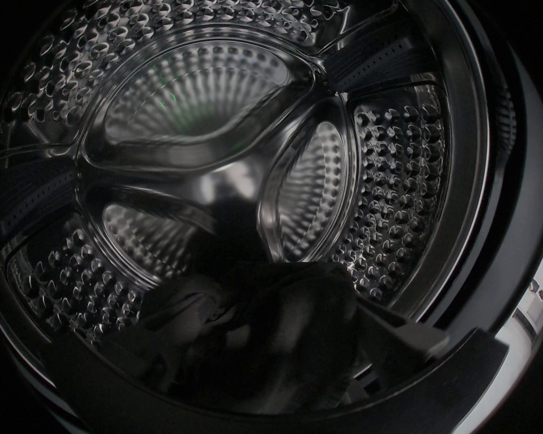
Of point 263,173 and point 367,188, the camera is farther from point 367,188.
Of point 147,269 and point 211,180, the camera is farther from point 147,269.
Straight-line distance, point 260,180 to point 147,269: 0.241 metres.
